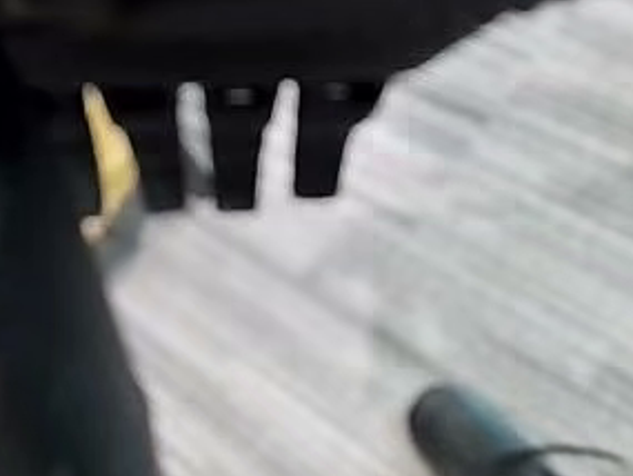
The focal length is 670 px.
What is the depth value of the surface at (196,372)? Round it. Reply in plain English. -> The z-distance from the camera to the surface at (196,372) is 62 centimeters.
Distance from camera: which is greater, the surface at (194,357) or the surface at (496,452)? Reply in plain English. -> Looking at the surface at (194,357) and the surface at (496,452), the one further back is the surface at (194,357).
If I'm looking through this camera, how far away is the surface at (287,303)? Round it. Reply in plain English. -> Relative to the camera, the surface at (287,303) sits at a depth of 61 centimeters.
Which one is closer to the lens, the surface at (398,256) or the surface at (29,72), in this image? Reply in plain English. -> From the camera's viewpoint, the closer of the surface at (398,256) and the surface at (29,72) is the surface at (29,72).
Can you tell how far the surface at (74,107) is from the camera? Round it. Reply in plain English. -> The distance from the camera to the surface at (74,107) is 8 centimeters.
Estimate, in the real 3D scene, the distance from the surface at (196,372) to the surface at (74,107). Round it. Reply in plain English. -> The distance of the surface at (196,372) from the surface at (74,107) is about 56 centimeters.
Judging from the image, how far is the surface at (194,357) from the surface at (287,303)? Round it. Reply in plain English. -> The surface at (287,303) lies at a distance from the surface at (194,357) of about 10 centimeters.
